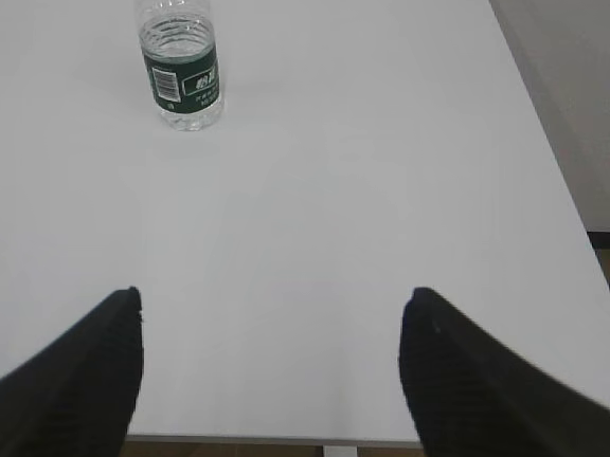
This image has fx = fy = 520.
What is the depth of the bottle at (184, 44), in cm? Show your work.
Physical size ≈ 5.7 cm
Edges: (141, 50), (215, 41)
Size in pixels = sqrt((215 - 141)^2 + (50 - 41)^2) = 75 px
Depth = focal length * physical size / size in pixels = 520 * 5.7 / 75 = 39.5 cm
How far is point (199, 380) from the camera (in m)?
0.318
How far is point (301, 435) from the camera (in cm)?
30.0
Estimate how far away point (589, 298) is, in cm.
35.9
